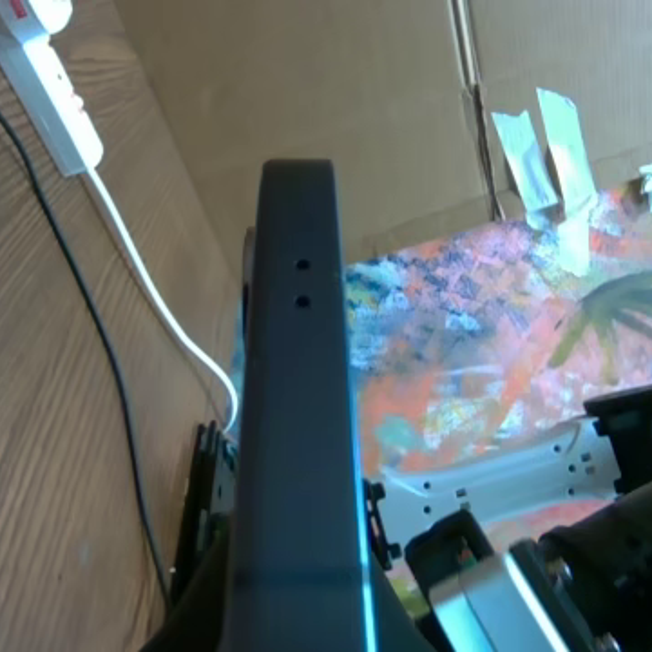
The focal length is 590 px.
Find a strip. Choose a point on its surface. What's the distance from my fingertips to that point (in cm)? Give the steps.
Where the fingertips would meet: pixel (294, 535), depth ≈ 9.5 cm
Strip: pixel (513, 125), depth ≈ 88.4 cm
Ahead = object depth - fingertip depth = 88.4 - 9.5 = 78.9 cm
Right of the fingertips ≈ 32.2 cm
Down from the fingertips ≈ -33.7 cm
Distance = √(ahead² + right² + down²) = √(78.9² + 32.2² + (-33.7)²) = 91.6 cm
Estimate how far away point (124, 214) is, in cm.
59.4
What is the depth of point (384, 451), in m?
1.24
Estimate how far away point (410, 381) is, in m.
1.14
